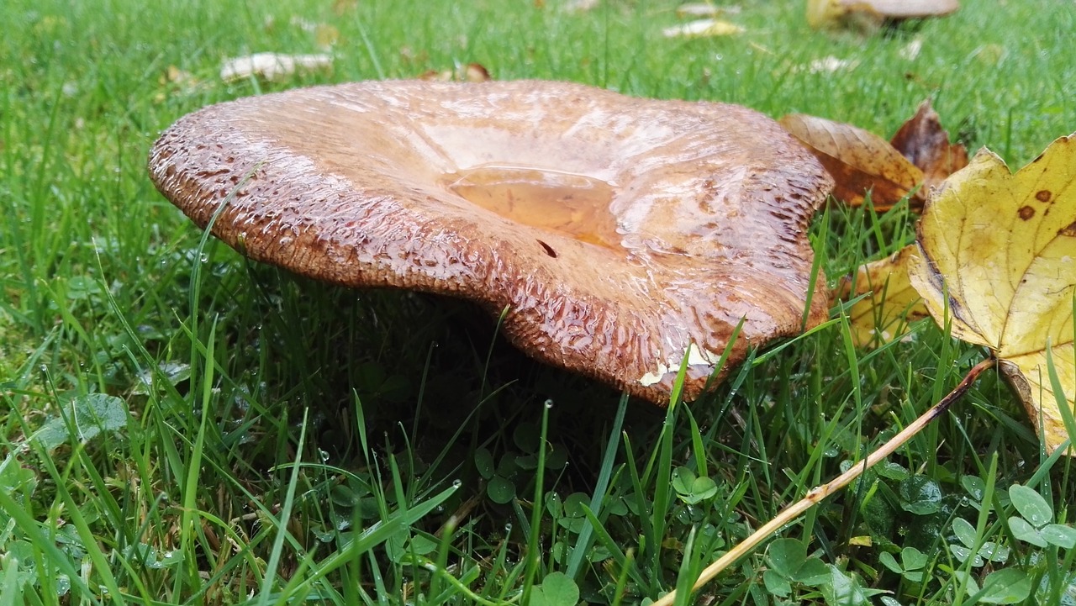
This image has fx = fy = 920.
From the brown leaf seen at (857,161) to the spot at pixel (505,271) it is 143 millimeters.
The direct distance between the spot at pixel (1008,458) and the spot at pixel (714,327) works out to 69 millimeters.
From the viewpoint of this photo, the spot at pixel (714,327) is 165 millimeters away.
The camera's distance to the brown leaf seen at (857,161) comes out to 257 millimeters.
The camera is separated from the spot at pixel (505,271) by 156 millimeters.
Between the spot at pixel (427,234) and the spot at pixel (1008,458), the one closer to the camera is the spot at pixel (427,234).
